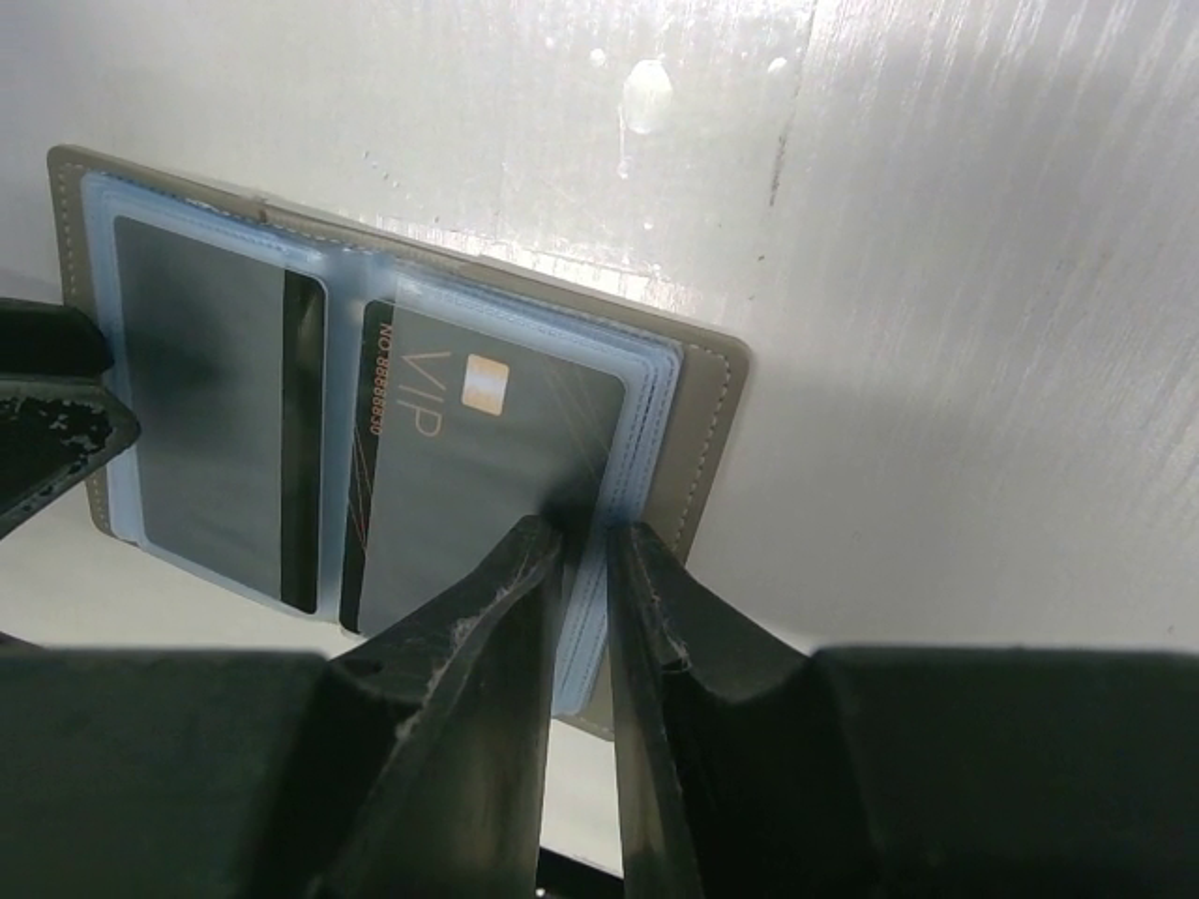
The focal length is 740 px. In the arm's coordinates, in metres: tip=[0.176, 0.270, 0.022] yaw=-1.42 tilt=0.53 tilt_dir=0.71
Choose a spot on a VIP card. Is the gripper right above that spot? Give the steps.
VIP card: at (480, 469)
Spot straight below the gripper: (586, 528)
Gap right in the picture ≈ -0.023 m
Gap up in the picture ≈ 0.012 m
Picture right, in the arm's axes = (cos(yaw), sin(yaw)) = (cos(-1.42), sin(-1.42)) = (0.150, -0.989)
Picture up, in the arm's axes = (-sin(yaw), cos(yaw)) = (0.989, 0.150)
Move = gap right × picture right + gap up × picture up = -0.023 × (0.150, -0.989) + 0.012 × (0.989, 0.150) = (0.008, 0.025) m
Goal = tip + move = (0.176, 0.270) + (0.008, 0.025) = (0.184, 0.295) m
Distance to move = √(0.008² + 0.025²) = 0.026 m
Lined up (within 0.02 m)? 0.026 ≥ 0.02, so no
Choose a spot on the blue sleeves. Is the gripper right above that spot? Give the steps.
Blue sleeves: at (626, 441)
Spot straight below the gripper: (586, 528)
Gap right in the picture ≈ 0.008 m
Gap up in the picture ≈ 0.021 m
Picture right, in the arm's axes = (cos(yaw), sin(yaw)) = (cos(-1.42), sin(-1.42)) = (0.150, -0.989)
Picture up, in the arm's axes = (-sin(yaw), cos(yaw)) = (0.989, 0.150)
Move = gap right × picture right + gap up × picture up = 0.008 × (0.150, -0.989) + 0.021 × (0.989, 0.150) = (0.022, -0.005) m
Goal = tip + move = (0.176, 0.270) + (0.022, -0.005) = (0.198, 0.265) m
Distance to move = √(0.022² + (-0.005)²) = 0.023 m
Lined up (within 0.02 m)? 0.023 ≥ 0.02, so no
